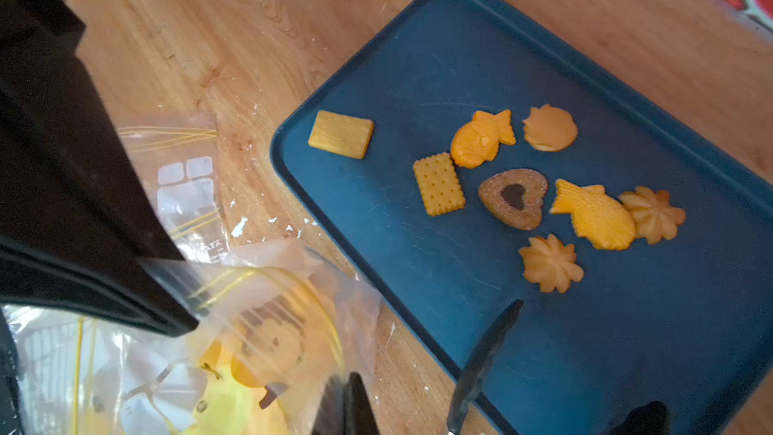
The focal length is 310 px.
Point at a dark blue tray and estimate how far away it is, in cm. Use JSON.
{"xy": [390, 64], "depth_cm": 31.2}
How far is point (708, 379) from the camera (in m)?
0.220
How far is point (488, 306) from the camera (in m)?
0.248
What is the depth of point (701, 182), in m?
0.252
